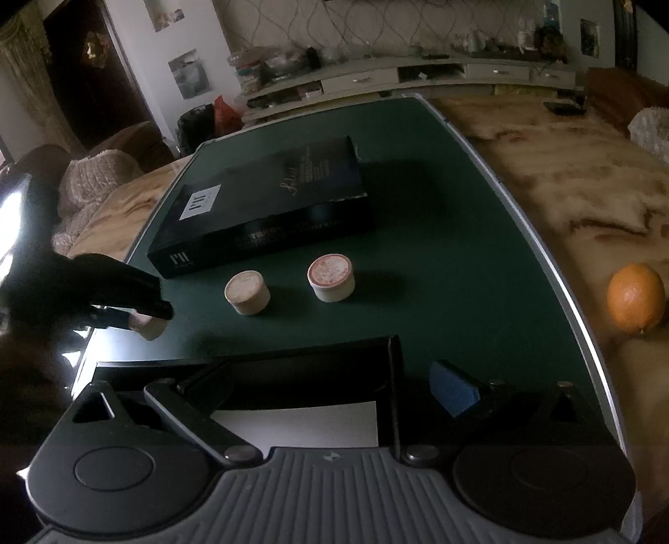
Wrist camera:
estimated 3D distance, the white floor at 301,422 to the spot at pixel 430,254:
193 mm.
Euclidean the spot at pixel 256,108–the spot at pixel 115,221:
1515 mm.
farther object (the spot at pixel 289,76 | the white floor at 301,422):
The spot at pixel 289,76.
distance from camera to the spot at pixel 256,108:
1732 mm.
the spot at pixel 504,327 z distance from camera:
224 mm.
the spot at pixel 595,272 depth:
240 mm.
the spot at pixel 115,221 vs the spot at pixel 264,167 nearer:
The spot at pixel 264,167.
